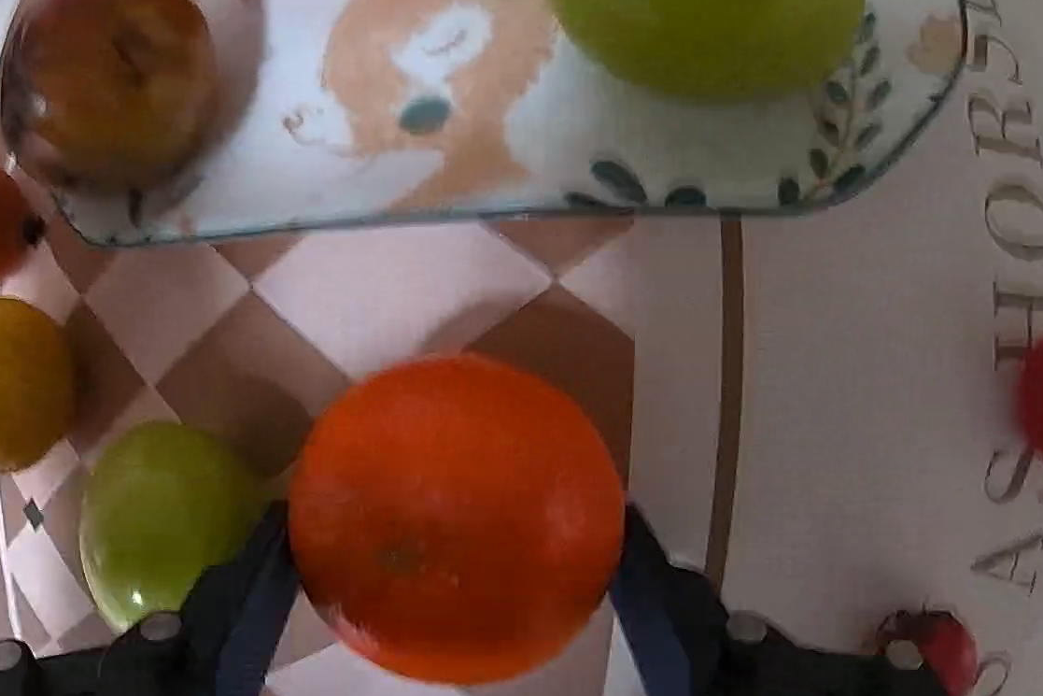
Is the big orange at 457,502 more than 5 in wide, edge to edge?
No

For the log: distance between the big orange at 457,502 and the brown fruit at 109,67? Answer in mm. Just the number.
120

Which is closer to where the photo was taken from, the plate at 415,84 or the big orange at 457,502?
big orange

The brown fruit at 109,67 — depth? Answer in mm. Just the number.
102

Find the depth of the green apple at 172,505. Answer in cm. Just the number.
11.1

